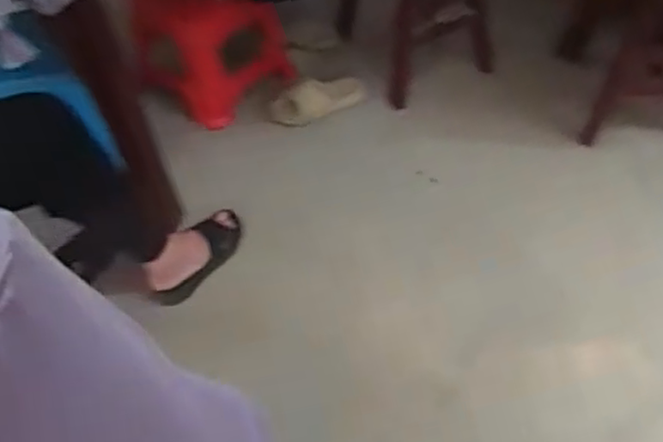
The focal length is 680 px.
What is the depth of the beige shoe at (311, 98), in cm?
162.4
